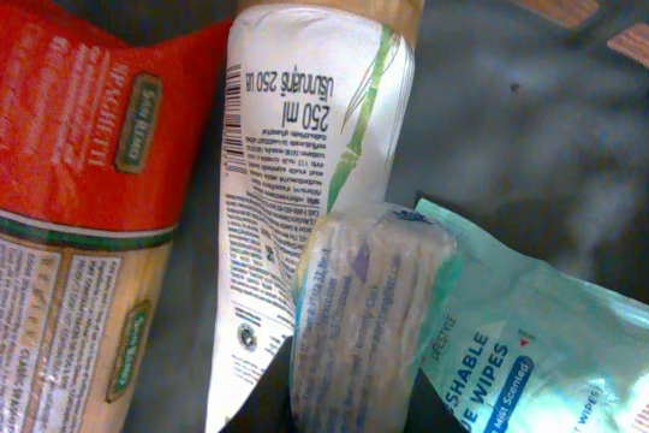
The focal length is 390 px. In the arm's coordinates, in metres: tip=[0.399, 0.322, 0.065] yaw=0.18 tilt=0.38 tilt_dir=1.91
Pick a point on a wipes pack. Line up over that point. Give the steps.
Wipes pack: at (539, 349)
Going straight down, the gripper lands at: (343, 355)
Error right in the image ≈ 0.049 m
Error up in the image ≈ 0.001 m
Image right, in the arm's axes = (cos(yaw), sin(yaw)) = (cos(0.18), sin(0.18)) = (0.984, 0.179)
Image up, in the arm's axes = (-sin(yaw), cos(yaw)) = (-0.179, 0.984)
Move = error right × image right + error up × image up = 0.049 × (0.984, 0.179) + 0.001 × (-0.179, 0.984) = (0.048, 0.010) m
Goal = tip + move = (0.399, 0.322) + (0.048, 0.010) = (0.447, 0.332) m
Length of the move = √(0.048² + 0.010²) = 0.049 m
Lined up before the move (within 0.02 m)? 0.049 ≥ 0.02, so no
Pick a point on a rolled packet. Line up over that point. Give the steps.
Rolled packet: at (364, 300)
Going straight down, the gripper lands at: (343, 355)
Error right in the image ≈ 0.005 m
Error up in the image ≈ 0.023 m
Image right, in the arm's axes = (cos(yaw), sin(yaw)) = (cos(0.18), sin(0.18)) = (0.984, 0.179)
Image up, in the arm's axes = (-sin(yaw), cos(yaw)) = (-0.179, 0.984)
Move = error right × image right + error up × image up = 0.005 × (0.984, 0.179) + 0.023 × (-0.179, 0.984) = (0.001, 0.024) m
Goal = tip + move = (0.399, 0.322) + (0.001, 0.024) = (0.400, 0.346) m
Length of the move = √(0.001² + 0.024²) = 0.024 m
Lined up before the move (within 0.02 m)? 0.024 ≥ 0.02, so no
